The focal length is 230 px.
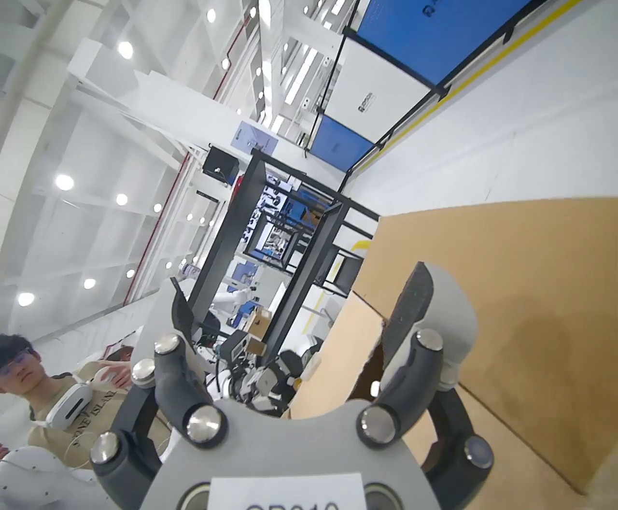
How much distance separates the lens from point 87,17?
2.198 metres

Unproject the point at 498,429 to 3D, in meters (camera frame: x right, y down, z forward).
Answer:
(0.101, 0.090, 0.109)

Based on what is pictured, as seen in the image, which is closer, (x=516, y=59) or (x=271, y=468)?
(x=271, y=468)

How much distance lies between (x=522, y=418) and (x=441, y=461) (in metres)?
0.076

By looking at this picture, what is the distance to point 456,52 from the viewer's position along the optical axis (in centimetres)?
171.6

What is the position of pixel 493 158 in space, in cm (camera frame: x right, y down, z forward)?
(107.6, -51.0, 122.2)

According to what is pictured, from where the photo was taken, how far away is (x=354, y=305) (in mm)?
336

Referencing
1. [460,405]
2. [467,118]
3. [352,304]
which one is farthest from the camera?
[467,118]

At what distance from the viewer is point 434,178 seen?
5.548 ft

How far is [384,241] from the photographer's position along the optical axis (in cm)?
32.5

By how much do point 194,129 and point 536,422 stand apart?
3704mm

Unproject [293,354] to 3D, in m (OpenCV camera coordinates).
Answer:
(-0.012, 0.216, 0.489)

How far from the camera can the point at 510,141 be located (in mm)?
1152

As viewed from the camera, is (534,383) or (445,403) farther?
(534,383)

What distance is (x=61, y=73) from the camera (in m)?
2.488

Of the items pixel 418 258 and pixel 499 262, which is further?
pixel 418 258

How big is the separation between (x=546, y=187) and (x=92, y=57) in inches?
156.80

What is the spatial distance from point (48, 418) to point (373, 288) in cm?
100.7

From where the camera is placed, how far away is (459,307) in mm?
78

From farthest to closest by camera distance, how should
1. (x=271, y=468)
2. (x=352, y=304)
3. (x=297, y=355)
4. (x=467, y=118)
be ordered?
(x=467, y=118), (x=297, y=355), (x=352, y=304), (x=271, y=468)

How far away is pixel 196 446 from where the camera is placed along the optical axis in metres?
0.052

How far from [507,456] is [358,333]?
19.2 centimetres
